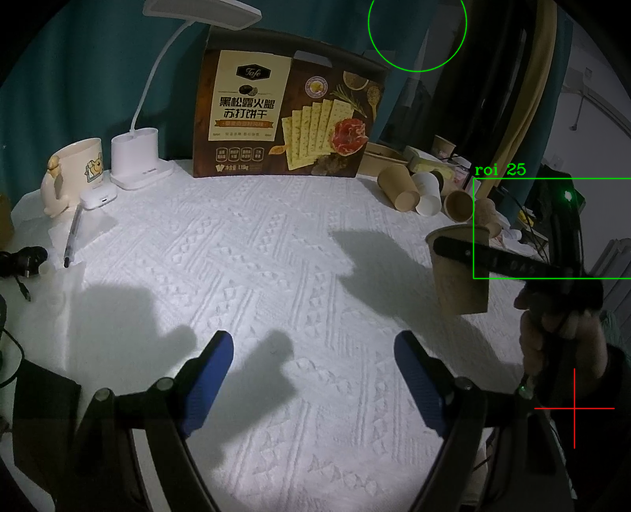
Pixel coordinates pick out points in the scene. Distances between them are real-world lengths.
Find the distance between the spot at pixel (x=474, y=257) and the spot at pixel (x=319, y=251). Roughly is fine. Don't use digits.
One hundred seventy millimetres.
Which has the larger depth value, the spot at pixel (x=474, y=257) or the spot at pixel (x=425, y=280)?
The spot at pixel (x=425, y=280).
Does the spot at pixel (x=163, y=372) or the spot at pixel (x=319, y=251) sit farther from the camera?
The spot at pixel (x=319, y=251).
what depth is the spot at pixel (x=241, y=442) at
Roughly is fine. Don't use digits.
One hundred twenty-four millimetres.
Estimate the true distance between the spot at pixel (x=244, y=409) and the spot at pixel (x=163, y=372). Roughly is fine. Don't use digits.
Sixty-five millimetres.
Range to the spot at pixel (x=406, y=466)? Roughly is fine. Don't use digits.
One hundred twenty-seven millimetres.
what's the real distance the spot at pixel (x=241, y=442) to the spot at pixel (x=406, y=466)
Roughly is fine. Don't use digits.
One hundred twenty-three millimetres.
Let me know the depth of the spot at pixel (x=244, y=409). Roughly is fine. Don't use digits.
One hundred forty-two millimetres.
